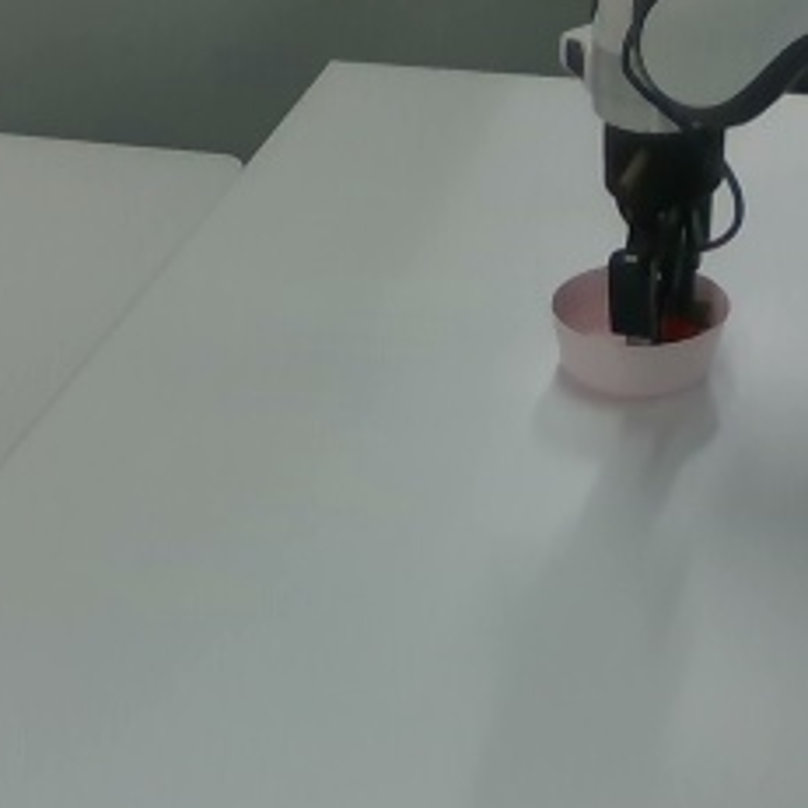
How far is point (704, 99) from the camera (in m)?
1.149
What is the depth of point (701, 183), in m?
1.318
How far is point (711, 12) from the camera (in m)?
1.119
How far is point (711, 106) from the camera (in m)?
1.152
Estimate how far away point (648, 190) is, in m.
1.320
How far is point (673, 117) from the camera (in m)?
1.279
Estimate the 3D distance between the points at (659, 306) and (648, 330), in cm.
2.5
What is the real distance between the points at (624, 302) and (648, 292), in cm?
1.9
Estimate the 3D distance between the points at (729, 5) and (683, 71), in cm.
4.3
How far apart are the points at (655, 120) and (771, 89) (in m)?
0.151
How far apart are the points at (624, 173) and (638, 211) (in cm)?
2.6
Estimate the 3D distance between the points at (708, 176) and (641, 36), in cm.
18.2
